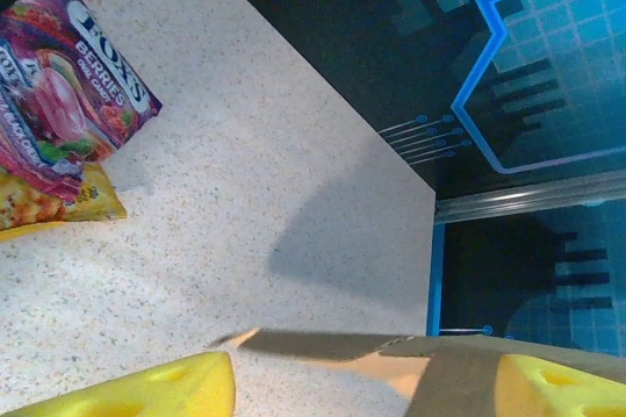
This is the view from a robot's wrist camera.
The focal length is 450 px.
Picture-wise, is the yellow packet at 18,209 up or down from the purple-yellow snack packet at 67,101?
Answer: Down
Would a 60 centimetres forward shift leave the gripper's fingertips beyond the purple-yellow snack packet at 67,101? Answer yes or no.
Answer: Yes
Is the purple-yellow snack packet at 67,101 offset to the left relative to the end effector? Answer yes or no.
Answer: Yes
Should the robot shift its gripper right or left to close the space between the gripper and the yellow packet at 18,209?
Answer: Left
